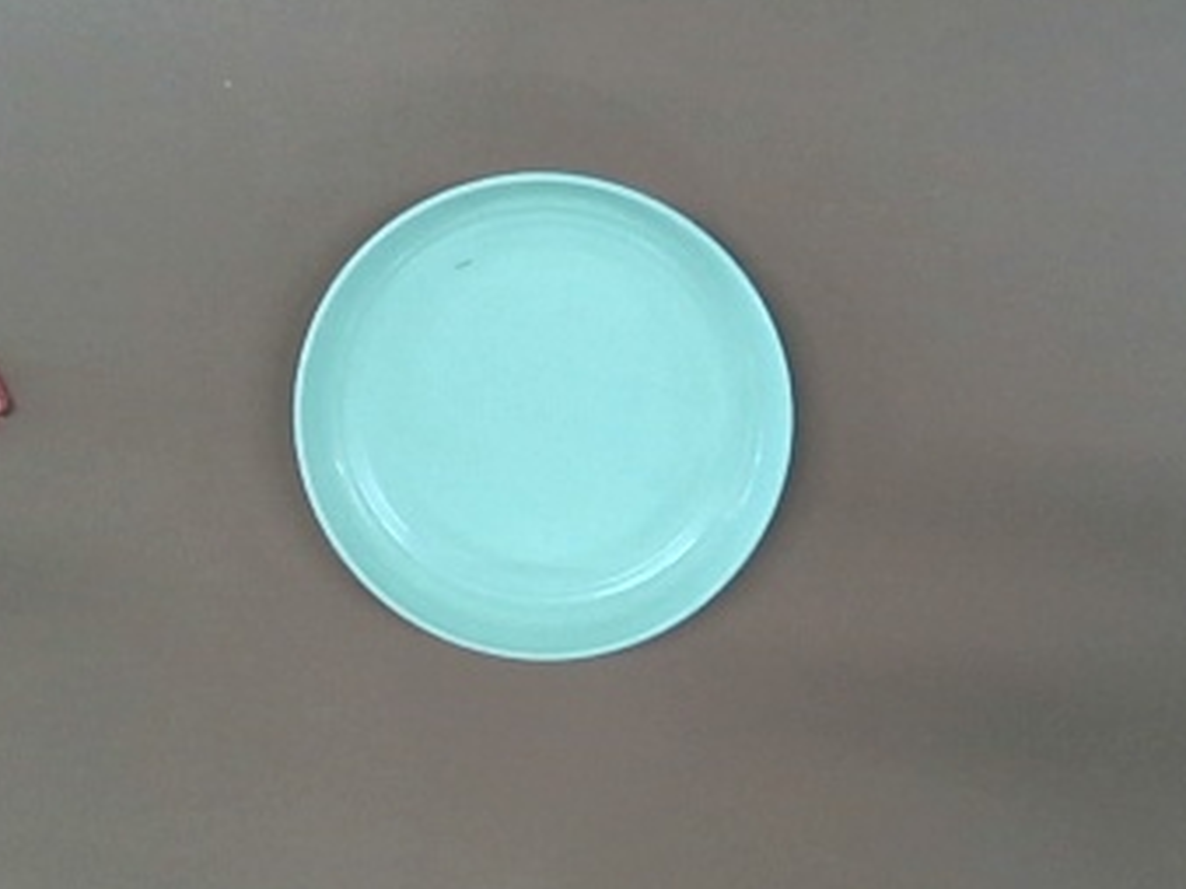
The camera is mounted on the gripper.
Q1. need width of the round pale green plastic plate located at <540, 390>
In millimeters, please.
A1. 198 mm

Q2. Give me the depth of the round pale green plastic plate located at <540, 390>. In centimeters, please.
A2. 55.7 cm

